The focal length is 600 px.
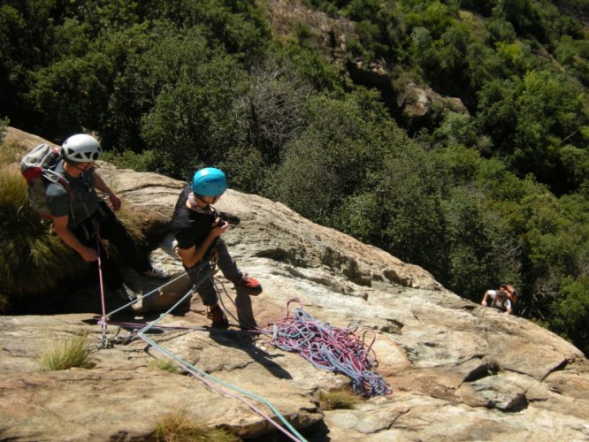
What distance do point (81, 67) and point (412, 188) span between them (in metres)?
12.9

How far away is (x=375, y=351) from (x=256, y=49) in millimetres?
26711

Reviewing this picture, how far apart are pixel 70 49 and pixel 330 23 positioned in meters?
22.2

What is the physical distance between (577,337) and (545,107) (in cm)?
2704

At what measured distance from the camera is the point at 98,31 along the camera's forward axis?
26.4 meters

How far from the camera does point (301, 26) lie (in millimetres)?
37781

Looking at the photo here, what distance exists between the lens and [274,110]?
23.4 meters

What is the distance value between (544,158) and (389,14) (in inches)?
653

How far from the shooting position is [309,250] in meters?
8.43

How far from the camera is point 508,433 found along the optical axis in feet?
16.5

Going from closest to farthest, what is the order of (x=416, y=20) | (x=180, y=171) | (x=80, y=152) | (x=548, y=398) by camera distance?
(x=80, y=152)
(x=548, y=398)
(x=180, y=171)
(x=416, y=20)

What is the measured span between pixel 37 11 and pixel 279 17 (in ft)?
59.0

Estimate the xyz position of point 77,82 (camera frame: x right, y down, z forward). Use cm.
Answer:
(-808, -515, 2223)

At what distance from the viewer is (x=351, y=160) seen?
22.2 metres

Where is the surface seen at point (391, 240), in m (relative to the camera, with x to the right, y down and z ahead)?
(3.33, 0.68, 20.53)

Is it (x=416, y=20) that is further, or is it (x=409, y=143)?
(x=416, y=20)

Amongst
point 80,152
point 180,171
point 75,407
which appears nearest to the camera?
point 75,407

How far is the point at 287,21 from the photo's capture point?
127 feet

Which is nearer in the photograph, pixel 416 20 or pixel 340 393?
pixel 340 393

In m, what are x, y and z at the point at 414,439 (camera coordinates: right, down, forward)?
(0.92, 1.69, 4.61)

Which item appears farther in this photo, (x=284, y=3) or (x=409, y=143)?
(x=284, y=3)

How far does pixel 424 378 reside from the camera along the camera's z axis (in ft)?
19.0

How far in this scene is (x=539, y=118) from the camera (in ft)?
154
